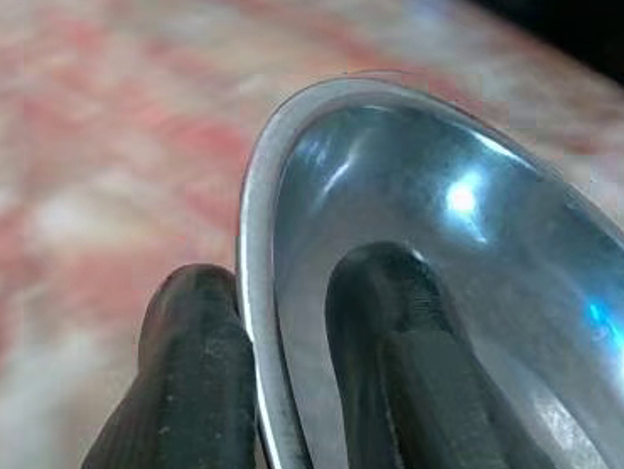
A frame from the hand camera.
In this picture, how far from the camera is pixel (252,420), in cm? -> Around 6.8 cm
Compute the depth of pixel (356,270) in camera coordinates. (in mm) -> Around 101 mm
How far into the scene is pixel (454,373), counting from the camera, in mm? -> Around 71 mm
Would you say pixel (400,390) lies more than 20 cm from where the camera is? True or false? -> False
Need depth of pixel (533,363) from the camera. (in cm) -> Around 19.8 cm
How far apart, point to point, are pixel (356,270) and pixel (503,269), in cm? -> Around 11.1 cm
